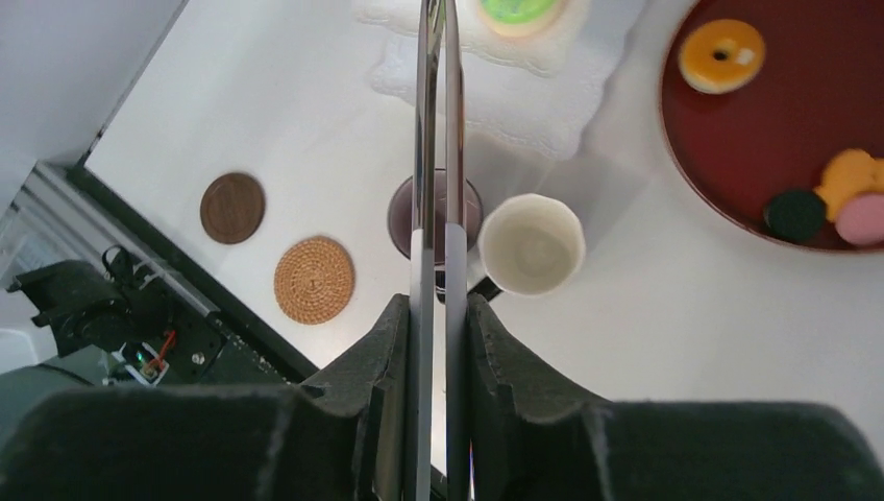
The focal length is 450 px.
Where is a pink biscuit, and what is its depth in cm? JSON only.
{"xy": [860, 218], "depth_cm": 39.3}
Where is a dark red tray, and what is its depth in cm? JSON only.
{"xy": [756, 138], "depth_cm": 42.8}
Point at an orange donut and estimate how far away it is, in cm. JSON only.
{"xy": [722, 49], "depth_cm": 42.2}
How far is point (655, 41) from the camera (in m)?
0.463
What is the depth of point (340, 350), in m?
0.505
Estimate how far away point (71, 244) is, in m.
0.609
